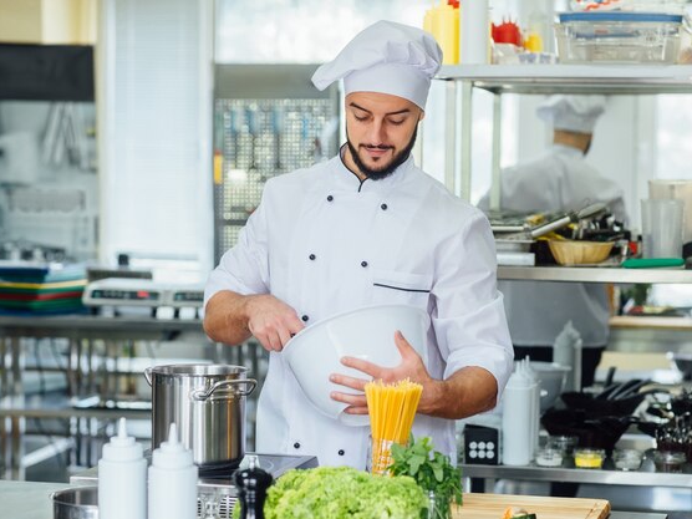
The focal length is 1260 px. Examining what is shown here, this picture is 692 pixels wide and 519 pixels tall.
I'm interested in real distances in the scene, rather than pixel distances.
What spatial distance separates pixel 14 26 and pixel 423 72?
19.2 feet

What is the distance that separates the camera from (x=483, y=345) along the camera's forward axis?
2.52 m

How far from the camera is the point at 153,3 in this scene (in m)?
8.07

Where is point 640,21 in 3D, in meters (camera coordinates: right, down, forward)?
(0.74, -0.59, 3.14)

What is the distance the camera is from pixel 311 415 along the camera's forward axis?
2.64 metres

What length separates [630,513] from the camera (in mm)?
2328

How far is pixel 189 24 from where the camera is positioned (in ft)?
26.4

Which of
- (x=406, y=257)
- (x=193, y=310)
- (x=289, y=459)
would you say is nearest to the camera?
(x=289, y=459)

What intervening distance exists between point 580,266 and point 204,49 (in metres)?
5.16

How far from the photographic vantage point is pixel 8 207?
799cm

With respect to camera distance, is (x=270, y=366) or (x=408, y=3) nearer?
(x=270, y=366)

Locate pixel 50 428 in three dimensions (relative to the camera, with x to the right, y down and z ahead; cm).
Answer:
(-177, 101, 752)

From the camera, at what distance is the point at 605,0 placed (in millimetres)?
3363

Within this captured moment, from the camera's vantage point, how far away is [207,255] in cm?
806

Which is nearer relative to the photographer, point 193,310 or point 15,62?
point 193,310

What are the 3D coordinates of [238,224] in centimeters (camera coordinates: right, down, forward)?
(-58, -19, 677)

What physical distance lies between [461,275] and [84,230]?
5.71m

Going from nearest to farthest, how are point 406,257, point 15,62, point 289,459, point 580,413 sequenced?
1. point 289,459
2. point 406,257
3. point 580,413
4. point 15,62

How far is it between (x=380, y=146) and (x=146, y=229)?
5.82 m

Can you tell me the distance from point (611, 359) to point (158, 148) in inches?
126

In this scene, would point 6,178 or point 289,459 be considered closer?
point 289,459

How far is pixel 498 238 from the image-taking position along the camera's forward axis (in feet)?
11.0

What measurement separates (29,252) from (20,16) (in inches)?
58.2
